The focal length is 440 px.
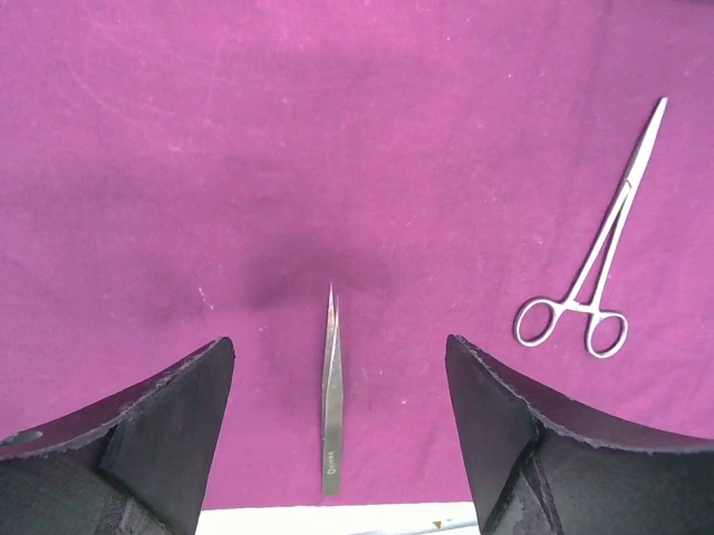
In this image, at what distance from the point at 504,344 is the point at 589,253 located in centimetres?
6.7

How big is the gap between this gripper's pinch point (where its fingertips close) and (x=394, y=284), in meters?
0.08

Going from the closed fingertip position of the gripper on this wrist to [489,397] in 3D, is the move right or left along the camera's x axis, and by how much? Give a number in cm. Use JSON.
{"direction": "right", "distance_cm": 3.7}

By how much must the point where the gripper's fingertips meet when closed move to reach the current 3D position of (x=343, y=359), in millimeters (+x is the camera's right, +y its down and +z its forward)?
(-3, 22, 81)

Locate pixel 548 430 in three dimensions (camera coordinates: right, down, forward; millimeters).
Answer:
(31, 27, 72)

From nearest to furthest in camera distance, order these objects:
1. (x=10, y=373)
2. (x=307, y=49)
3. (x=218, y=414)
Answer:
1. (x=218, y=414)
2. (x=307, y=49)
3. (x=10, y=373)

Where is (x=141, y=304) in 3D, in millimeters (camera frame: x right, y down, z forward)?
(-106, 16, 205)

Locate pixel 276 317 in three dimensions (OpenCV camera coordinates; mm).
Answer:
(-44, 23, 217)

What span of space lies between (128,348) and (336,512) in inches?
6.08

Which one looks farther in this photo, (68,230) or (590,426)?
(68,230)

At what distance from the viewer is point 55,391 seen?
212 mm

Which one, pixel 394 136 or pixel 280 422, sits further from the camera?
pixel 280 422

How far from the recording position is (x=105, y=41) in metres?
0.17

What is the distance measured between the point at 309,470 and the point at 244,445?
4.1cm

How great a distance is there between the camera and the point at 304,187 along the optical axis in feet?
0.66

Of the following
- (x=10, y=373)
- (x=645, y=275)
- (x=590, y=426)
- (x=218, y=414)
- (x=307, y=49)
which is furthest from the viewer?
(x=645, y=275)

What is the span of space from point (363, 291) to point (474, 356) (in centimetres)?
10.5

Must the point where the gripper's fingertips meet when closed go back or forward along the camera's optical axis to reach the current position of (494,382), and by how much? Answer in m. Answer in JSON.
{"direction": "back", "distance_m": 0.049}

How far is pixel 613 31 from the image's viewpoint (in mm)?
198

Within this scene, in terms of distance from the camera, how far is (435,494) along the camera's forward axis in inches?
10.50

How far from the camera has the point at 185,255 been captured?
7.94 inches

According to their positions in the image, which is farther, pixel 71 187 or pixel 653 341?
pixel 653 341

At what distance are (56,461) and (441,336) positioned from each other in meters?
0.19

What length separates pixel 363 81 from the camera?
0.19 m

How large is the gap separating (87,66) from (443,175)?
158mm

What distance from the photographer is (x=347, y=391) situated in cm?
23.6

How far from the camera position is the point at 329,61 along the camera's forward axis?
0.18 metres
